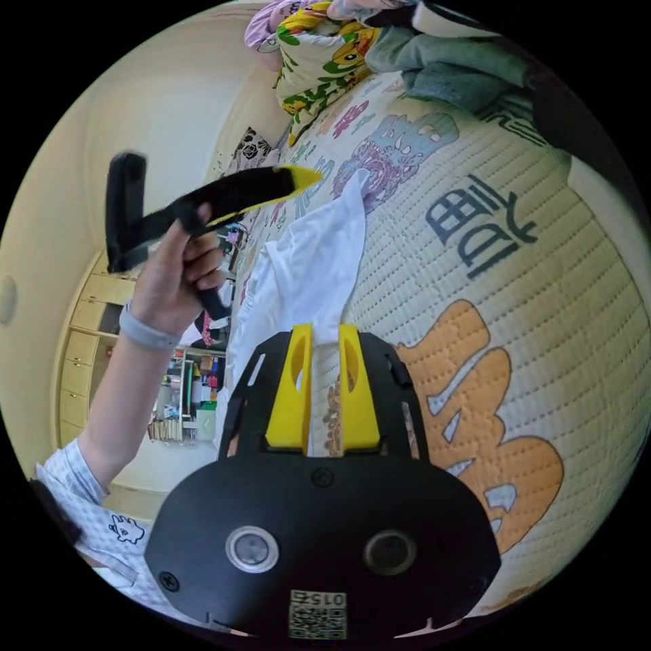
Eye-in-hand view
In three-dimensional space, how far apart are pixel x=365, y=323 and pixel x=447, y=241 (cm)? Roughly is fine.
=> 9 cm.
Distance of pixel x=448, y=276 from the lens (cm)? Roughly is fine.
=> 10 cm.
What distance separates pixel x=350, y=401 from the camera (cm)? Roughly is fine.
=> 7 cm.
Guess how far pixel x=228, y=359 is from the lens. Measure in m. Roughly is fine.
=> 0.87 m.
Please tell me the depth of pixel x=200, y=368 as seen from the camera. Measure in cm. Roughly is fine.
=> 225 cm.
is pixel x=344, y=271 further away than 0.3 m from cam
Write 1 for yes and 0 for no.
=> 0
